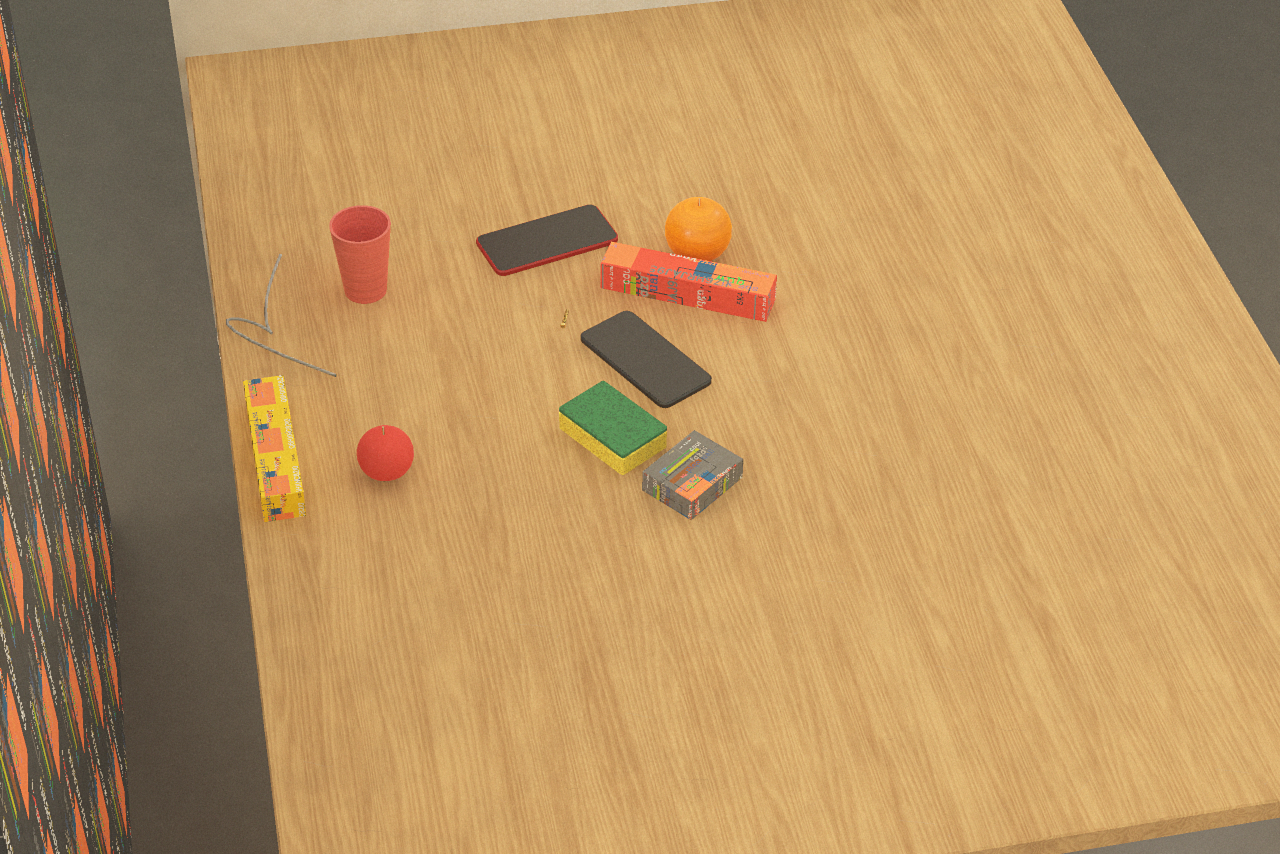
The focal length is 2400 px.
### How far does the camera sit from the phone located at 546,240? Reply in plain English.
The depth of the phone located at 546,240 is 2.83 m.

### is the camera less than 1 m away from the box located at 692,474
No.

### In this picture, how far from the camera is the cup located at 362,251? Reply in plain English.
The cup located at 362,251 sits 2.69 m from the camera.

